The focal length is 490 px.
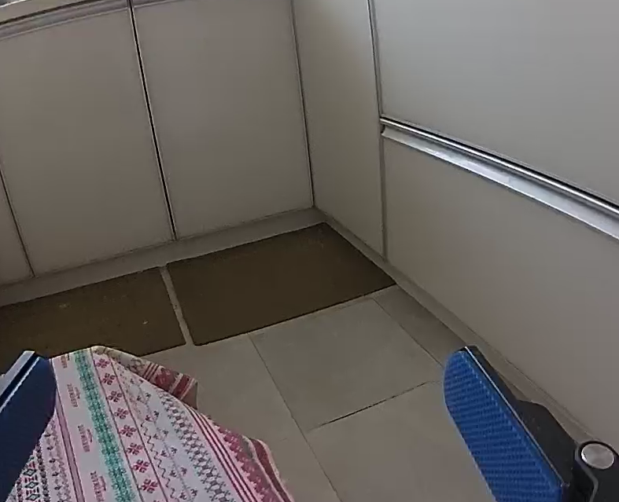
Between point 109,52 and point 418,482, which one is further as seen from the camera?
point 109,52

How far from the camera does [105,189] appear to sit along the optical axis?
1.130 meters

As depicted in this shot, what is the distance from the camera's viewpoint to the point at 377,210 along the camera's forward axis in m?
1.041

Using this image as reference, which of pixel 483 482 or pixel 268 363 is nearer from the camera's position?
pixel 483 482

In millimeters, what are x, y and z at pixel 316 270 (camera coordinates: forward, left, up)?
(1225, -18, -49)

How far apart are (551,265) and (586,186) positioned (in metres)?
0.133

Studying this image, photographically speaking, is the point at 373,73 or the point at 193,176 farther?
the point at 193,176

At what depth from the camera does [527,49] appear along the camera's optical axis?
52.9cm

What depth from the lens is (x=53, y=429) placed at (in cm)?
45.2

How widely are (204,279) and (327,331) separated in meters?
0.390

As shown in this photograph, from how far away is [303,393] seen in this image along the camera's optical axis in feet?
2.814

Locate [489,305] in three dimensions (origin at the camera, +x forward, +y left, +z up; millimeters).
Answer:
(764, -300, -93)

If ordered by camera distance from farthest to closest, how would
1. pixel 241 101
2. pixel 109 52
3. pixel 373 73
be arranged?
pixel 241 101 > pixel 109 52 > pixel 373 73

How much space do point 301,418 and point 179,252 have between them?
0.666 metres

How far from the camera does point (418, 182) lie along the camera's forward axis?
2.861ft

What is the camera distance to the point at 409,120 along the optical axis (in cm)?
83.3

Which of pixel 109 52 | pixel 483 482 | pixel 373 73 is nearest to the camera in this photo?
pixel 483 482

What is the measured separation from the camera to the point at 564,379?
2.054 ft

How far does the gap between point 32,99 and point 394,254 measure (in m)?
0.901

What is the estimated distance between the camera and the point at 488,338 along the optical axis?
2.575ft

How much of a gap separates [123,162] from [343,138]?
0.539 meters

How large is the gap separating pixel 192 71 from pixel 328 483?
3.108 feet

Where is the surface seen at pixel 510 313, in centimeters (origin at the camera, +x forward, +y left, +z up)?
(71.7, -31.8, -10.1)
